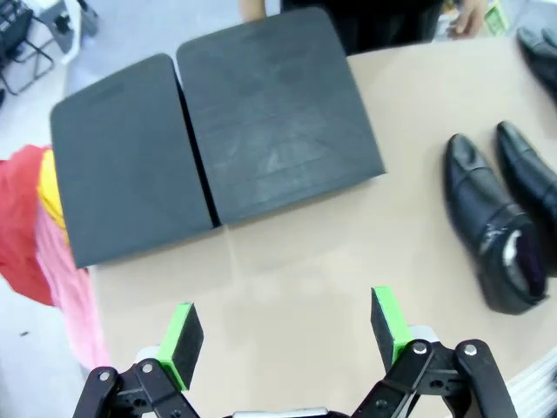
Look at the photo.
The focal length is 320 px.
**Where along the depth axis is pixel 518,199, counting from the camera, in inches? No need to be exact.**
Pixel 518,199 sits about 15 in away.

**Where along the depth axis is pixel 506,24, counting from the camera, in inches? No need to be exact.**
Pixel 506,24 sits about 43 in away.

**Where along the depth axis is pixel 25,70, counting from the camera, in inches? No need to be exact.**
Pixel 25,70 sits about 72 in away.

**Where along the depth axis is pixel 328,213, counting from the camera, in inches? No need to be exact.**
Pixel 328,213 sits about 17 in away.

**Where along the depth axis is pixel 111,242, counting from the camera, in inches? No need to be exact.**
Pixel 111,242 sits about 15 in away.

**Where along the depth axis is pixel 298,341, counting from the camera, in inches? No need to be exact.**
Pixel 298,341 sits about 15 in away.

